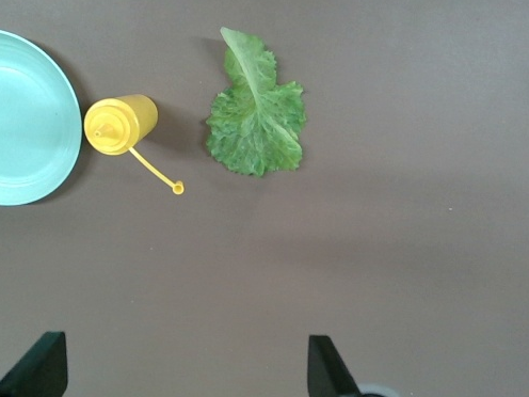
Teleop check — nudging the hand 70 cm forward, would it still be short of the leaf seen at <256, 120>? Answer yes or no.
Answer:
no
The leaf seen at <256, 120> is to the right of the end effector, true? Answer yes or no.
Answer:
yes
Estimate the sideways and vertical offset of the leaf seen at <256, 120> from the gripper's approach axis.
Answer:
right 5.7 cm, then up 10.7 cm
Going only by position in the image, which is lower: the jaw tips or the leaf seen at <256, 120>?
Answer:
the jaw tips
